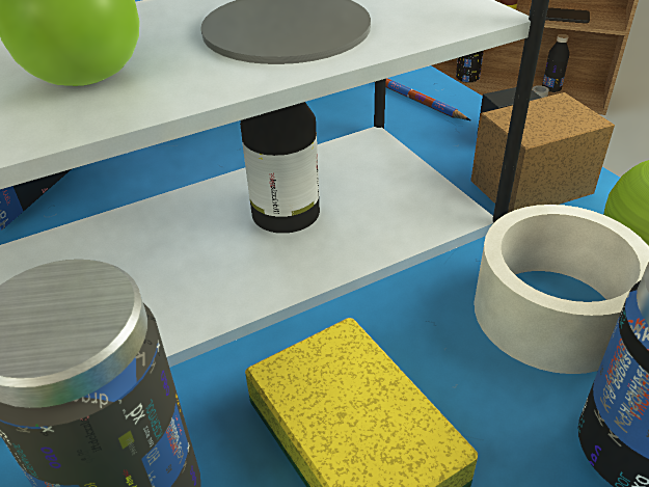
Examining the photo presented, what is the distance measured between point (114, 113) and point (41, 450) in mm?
148

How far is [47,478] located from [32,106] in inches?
6.58

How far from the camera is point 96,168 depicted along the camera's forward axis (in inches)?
21.17

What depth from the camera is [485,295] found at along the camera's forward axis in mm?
376

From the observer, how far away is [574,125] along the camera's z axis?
0.451 meters

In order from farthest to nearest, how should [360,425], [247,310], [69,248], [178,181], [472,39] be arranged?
[178,181], [69,248], [247,310], [472,39], [360,425]

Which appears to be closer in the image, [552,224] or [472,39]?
[472,39]

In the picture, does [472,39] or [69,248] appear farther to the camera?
[69,248]

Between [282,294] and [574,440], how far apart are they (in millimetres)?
185

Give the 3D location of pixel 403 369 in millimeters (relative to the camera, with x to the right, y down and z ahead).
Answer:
(45, 72, 369)

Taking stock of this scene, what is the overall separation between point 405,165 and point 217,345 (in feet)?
0.718

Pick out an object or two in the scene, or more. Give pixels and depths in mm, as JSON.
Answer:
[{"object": "bottle", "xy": [282, 168], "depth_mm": 416}, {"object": "sponge", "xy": [356, 418], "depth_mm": 311}, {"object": "box", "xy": [545, 154], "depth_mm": 441}]

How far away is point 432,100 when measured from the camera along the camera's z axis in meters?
0.594

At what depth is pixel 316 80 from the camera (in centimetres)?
31.2

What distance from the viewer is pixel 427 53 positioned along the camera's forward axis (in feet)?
1.102

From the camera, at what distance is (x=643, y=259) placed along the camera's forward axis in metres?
0.363

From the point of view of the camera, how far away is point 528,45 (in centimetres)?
36.7

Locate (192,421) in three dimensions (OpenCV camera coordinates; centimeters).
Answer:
(-7.1, 9.6, 34.6)
